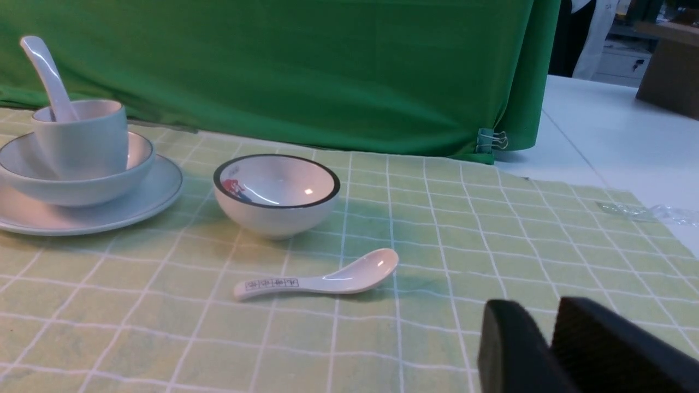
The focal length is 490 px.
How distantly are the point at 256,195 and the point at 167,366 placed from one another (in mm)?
184

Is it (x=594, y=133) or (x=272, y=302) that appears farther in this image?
(x=594, y=133)

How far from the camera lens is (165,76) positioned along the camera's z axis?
26.24 inches

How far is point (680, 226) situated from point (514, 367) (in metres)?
0.552

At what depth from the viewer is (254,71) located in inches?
25.69

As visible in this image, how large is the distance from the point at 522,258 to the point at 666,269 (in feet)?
0.439

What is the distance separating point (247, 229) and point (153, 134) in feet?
0.825

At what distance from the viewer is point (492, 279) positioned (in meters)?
0.414

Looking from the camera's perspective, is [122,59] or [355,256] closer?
[355,256]

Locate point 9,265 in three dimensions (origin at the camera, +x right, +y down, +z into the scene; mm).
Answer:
(-252, 46, 368)

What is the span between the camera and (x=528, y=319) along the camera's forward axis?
106mm

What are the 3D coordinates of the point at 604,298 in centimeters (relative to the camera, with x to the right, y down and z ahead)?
(20.9, 7.8, 40.5)

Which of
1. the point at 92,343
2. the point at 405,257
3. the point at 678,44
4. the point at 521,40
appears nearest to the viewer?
the point at 92,343

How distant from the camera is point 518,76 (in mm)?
641

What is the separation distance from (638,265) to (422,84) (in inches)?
12.95

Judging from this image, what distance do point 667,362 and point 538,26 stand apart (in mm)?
601

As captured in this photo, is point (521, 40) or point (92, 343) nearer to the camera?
point (92, 343)

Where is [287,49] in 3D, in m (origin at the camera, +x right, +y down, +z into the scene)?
(-0.078, -0.196, 0.634)

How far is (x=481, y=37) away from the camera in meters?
0.606

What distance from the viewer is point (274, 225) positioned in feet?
1.315

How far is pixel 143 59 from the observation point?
65.7 cm

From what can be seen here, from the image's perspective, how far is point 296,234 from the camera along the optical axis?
1.455 ft

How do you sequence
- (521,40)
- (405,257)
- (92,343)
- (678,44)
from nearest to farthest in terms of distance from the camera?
(92,343) → (405,257) → (521,40) → (678,44)
